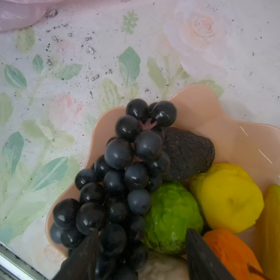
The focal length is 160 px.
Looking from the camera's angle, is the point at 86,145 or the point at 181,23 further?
the point at 181,23

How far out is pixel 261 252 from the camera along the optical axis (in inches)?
5.91

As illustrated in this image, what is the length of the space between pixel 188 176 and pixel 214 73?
0.547 ft

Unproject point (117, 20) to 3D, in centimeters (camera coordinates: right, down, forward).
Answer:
(-3.1, -15.9, 23.3)

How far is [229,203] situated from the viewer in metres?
0.137

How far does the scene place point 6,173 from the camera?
0.193 metres

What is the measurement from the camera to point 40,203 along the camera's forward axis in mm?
191

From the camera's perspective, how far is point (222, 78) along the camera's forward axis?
23.7cm

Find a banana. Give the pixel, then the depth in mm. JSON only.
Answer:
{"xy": [279, 232], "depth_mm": 142}

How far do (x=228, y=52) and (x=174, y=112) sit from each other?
0.195 metres

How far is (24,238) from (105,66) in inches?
8.95

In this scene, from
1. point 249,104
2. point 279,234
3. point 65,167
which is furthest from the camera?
point 249,104

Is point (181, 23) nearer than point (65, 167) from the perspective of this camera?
No

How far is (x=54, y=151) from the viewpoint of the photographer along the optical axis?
0.201 m

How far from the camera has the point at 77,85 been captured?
0.215m

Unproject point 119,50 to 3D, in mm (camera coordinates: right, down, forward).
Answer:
(-29, -117, 227)

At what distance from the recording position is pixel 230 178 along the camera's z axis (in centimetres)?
14.2

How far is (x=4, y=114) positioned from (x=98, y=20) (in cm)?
17.1
